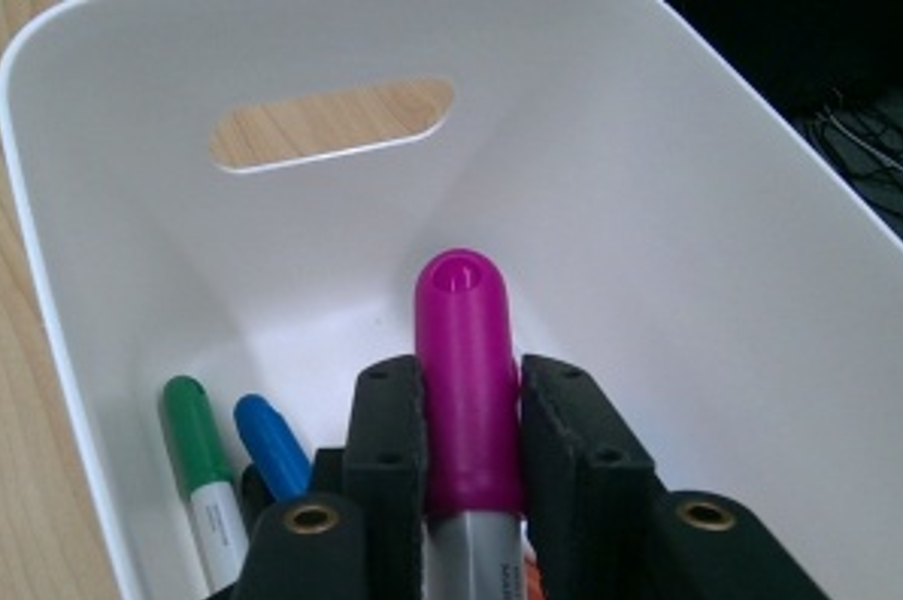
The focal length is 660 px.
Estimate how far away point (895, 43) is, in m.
1.448
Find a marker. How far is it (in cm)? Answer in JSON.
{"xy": [204, 474], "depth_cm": 22.5}
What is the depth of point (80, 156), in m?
0.160
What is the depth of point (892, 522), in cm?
17.8
